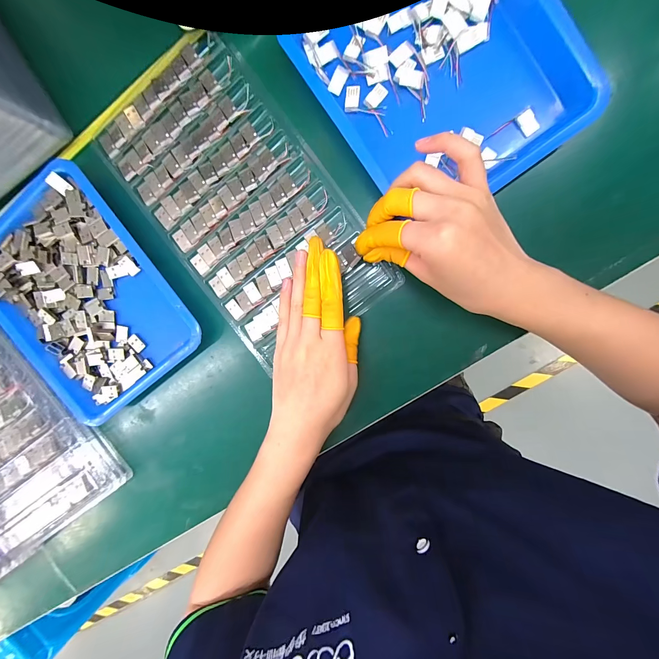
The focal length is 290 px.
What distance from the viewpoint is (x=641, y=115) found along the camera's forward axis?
0.887 ft

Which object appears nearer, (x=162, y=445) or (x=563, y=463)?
(x=162, y=445)

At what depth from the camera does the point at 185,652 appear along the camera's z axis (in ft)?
0.742

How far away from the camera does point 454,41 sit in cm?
23.4

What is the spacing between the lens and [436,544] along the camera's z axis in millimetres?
196

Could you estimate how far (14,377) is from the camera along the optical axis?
12.31 inches

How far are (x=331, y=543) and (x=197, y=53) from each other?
44.8 centimetres

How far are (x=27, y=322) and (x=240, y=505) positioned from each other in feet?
0.967

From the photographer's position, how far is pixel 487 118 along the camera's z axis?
24.3 centimetres

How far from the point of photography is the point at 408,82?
242 mm

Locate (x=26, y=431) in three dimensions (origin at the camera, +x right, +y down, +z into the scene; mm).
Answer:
(-329, 111, 315)

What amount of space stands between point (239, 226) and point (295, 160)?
79 mm

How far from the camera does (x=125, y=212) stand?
0.279 metres

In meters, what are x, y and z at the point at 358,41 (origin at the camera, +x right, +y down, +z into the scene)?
(0.024, -0.242, 0.243)

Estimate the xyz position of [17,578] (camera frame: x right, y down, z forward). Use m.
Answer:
(-1.310, 1.046, 1.218)

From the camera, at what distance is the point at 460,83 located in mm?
241

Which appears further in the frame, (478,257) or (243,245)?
(243,245)

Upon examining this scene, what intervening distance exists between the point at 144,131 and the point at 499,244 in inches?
12.76

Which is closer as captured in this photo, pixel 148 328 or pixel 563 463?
pixel 148 328

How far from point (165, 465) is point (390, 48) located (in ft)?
1.547

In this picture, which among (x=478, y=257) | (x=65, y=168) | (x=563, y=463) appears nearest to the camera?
(x=478, y=257)

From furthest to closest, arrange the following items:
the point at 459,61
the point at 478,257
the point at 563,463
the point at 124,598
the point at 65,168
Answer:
the point at 124,598 → the point at 563,463 → the point at 65,168 → the point at 459,61 → the point at 478,257

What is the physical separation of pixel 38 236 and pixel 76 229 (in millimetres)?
38
